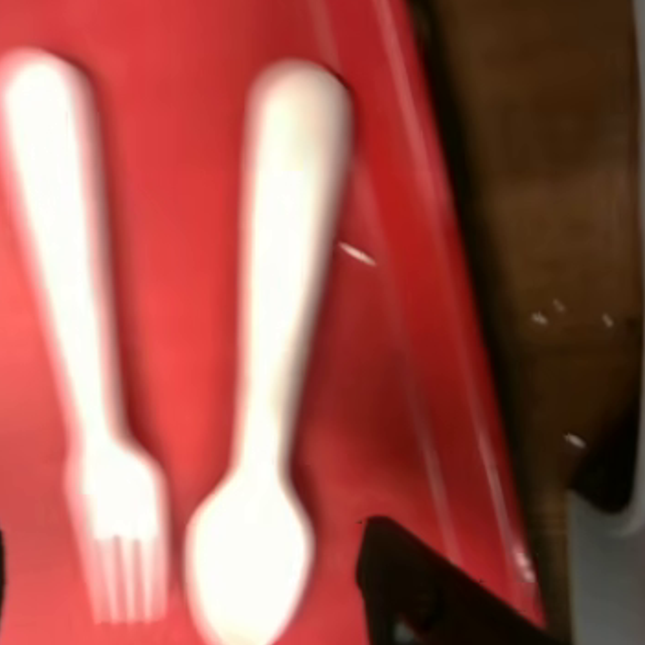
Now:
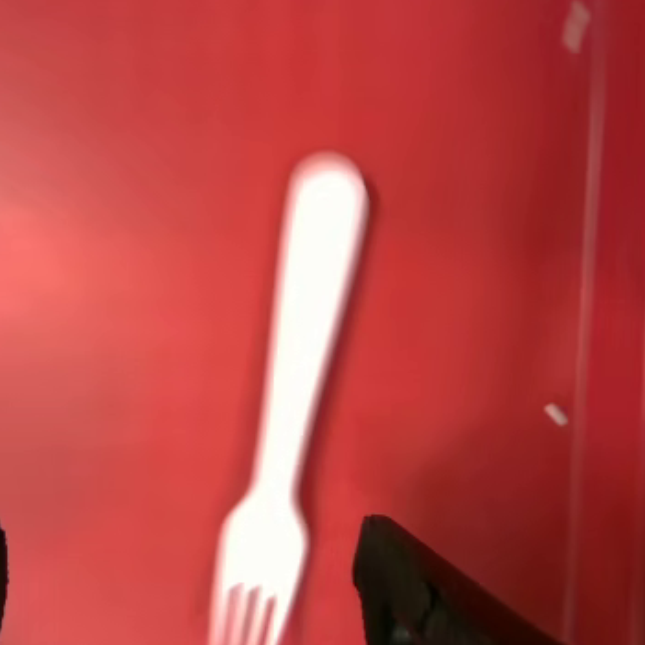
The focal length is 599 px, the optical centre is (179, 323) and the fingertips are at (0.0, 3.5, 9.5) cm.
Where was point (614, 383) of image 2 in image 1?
[402, 196]
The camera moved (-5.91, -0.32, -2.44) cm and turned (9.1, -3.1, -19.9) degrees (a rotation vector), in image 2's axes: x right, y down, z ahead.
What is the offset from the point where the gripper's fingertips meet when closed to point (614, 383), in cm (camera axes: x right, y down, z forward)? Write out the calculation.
Match in image 1: (402, 196)
Lens distortion: small
Corrected for the turn = (402, 196) rotated by (-9.1, 3.1, 19.9) degrees = (451, 379)
Disparity in x = 451 − 614 = -163 px
Pixels from centre = 451 − 179 = 272 px
Depth = (focal length × move right − pixels from centre × move ahead) / disparity = (599 × (-5.91) − 272 × (-2.44)) / (-163) = (-3540.09 − (-663.68)) / (-163) = -2876.41 / (-163) = 17.6 cm
Right of the camera = (x − centre x) × depth / focal length = (614 − 179) × 17.6 / 599 = 12.8 cm
Down from the camera = (y − centre y) × depth / focal length = (383 − 323) × 17.6 / 599 = 1.8 cm
From the fingertips = (right, down, depth) − fingertips = (12.8, 1.8, 17.6) − (0.0, 3.5, 9.5) = (12.8, -1.7, 8.1) cm
Is that point where the fingertips would close? no
